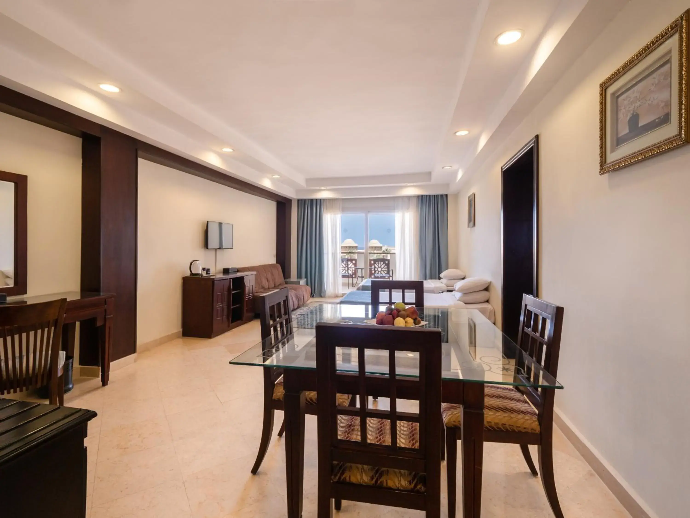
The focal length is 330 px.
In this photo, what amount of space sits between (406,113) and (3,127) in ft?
11.6

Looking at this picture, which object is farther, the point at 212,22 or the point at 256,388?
the point at 256,388

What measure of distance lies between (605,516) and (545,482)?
340 millimetres

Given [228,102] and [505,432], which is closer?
[505,432]

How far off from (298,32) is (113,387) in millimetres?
3200

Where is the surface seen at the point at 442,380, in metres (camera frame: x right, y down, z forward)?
(0.37, 0.46, 1.24)

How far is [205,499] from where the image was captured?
1.60 meters

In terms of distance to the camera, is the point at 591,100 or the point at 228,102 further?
the point at 228,102

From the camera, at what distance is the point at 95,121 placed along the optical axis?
9.67 feet

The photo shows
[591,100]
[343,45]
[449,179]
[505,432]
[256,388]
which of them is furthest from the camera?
[449,179]

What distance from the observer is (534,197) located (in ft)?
8.60

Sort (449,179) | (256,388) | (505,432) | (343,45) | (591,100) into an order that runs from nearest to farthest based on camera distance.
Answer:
1. (505,432)
2. (591,100)
3. (343,45)
4. (256,388)
5. (449,179)

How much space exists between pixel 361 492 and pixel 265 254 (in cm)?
624

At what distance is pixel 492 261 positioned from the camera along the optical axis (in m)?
4.06

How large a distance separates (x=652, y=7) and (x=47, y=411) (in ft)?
8.24

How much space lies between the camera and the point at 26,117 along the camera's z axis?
2.61 m

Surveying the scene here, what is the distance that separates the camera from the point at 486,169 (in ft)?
14.3

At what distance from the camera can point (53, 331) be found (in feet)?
6.91

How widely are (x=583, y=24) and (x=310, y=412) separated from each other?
92.8 inches

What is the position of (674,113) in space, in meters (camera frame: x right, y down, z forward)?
(1.25, -0.55, 1.24)

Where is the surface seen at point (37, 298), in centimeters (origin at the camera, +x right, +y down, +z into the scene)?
(-250, 32, 264)

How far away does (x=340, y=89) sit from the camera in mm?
2949

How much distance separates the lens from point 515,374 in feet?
4.23
